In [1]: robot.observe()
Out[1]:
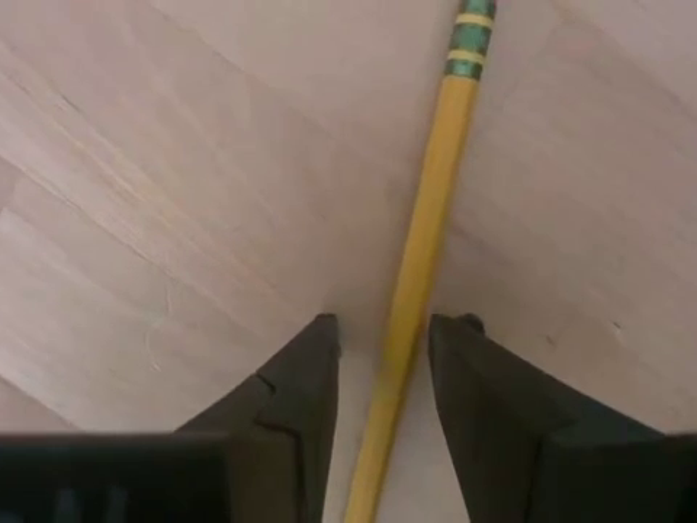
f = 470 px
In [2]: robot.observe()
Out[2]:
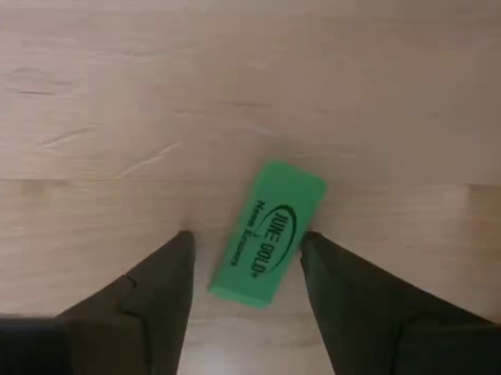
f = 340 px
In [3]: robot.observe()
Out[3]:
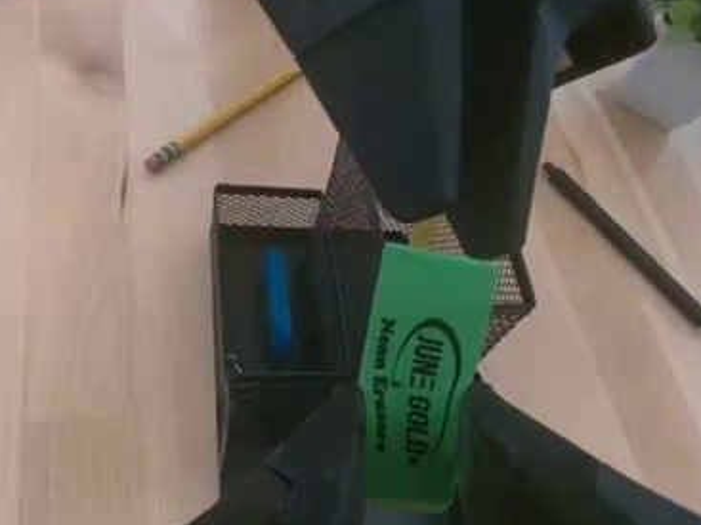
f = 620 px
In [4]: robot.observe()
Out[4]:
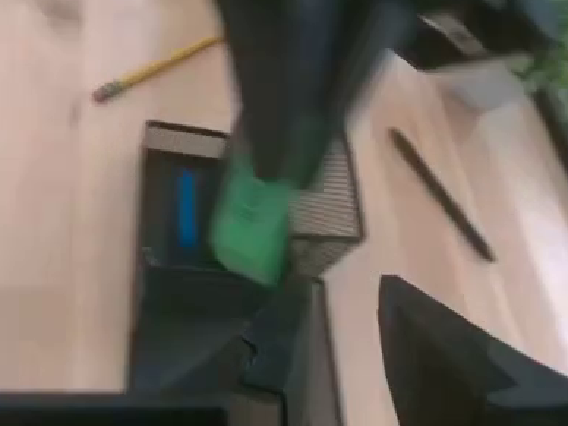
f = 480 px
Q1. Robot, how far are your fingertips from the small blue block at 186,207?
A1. 8.2 inches

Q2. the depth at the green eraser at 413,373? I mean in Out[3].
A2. 3.9 inches

